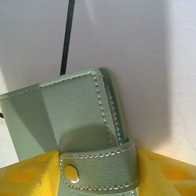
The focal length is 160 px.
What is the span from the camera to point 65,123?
0.09 m

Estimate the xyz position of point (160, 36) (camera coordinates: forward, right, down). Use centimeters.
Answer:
(8.0, 3.1, -3.0)

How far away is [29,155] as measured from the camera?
0.10 metres

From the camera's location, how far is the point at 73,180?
83 millimetres

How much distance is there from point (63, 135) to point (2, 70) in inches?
2.94

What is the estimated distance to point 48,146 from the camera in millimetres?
94

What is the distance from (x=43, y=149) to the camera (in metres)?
0.10

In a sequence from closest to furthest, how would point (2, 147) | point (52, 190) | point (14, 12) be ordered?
point (52, 190), point (14, 12), point (2, 147)

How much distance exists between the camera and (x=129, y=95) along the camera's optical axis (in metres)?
0.09

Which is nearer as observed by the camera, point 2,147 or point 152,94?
point 152,94

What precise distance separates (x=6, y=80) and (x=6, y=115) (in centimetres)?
3.0

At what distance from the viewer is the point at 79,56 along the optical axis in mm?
96

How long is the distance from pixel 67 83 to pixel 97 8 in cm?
4.4

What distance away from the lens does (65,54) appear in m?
0.10

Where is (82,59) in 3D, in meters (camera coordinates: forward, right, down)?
(0.096, -0.009, -0.023)

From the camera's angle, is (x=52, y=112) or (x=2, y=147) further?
(x=2, y=147)

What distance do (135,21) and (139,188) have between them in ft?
0.28
